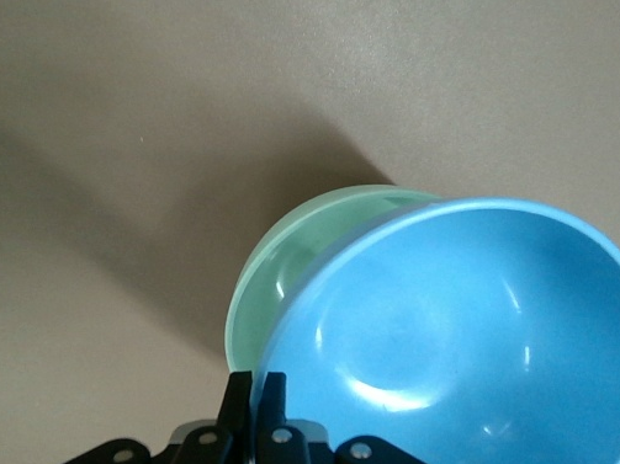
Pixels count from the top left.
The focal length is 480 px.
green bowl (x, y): (281, 277)
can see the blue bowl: yes
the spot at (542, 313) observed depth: 179 millimeters
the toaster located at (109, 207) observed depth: not in frame
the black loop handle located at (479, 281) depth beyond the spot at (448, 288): no black loop handle in view
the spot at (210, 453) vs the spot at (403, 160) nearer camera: the spot at (210, 453)
